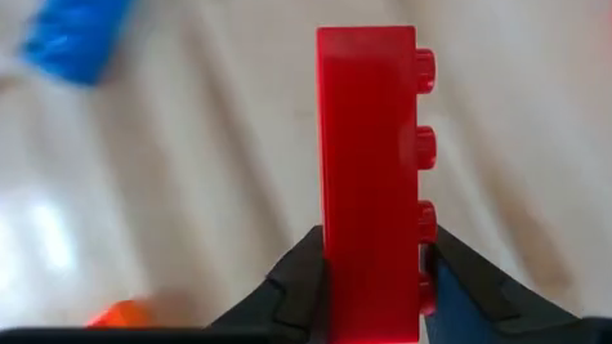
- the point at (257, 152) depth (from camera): 21 centimeters
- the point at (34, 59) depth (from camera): 24 centimeters
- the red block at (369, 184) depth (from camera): 8 centimeters
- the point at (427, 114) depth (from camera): 18 centimeters
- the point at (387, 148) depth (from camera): 8 centimeters
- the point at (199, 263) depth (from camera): 22 centimeters
